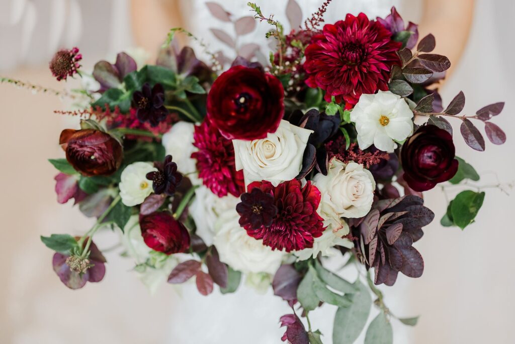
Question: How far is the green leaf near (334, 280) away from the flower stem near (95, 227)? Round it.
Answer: Roughly 27 centimetres

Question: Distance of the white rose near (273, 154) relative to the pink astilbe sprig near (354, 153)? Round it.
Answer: Roughly 8 centimetres

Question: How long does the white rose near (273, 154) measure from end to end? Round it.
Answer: Roughly 8 centimetres

